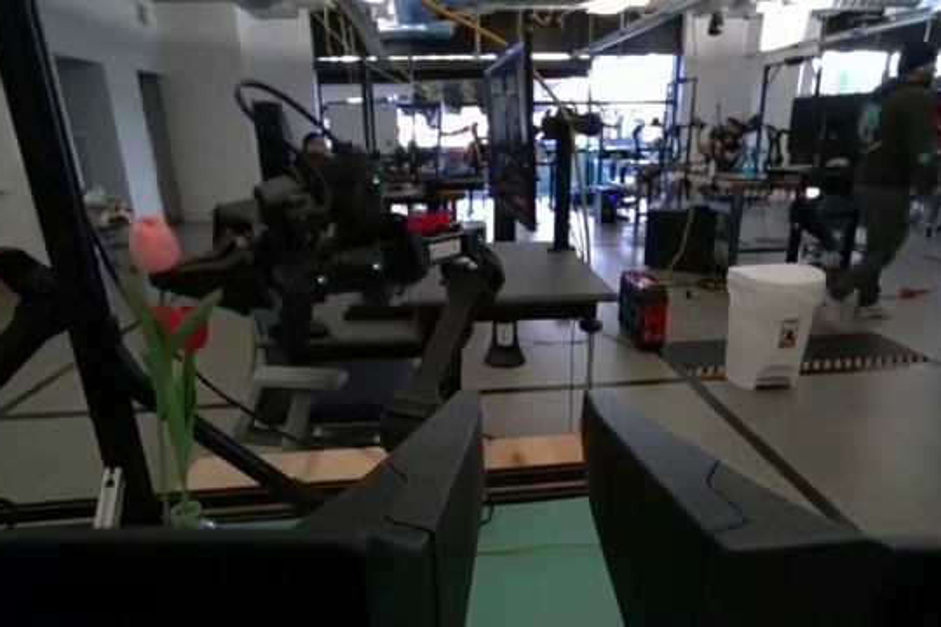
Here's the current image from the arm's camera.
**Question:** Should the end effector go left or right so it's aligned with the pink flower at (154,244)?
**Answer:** left

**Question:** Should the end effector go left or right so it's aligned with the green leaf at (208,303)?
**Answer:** left

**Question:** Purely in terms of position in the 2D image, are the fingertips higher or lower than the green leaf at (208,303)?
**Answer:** lower

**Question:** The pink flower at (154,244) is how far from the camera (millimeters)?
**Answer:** ~441mm

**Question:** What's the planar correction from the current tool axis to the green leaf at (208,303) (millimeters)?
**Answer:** left: 239mm and down: 101mm

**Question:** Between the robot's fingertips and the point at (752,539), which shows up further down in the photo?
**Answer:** the point at (752,539)

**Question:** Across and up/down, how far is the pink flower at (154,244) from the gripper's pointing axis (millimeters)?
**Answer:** left: 267mm and down: 47mm

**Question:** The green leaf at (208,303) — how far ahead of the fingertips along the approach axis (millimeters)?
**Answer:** ~349mm

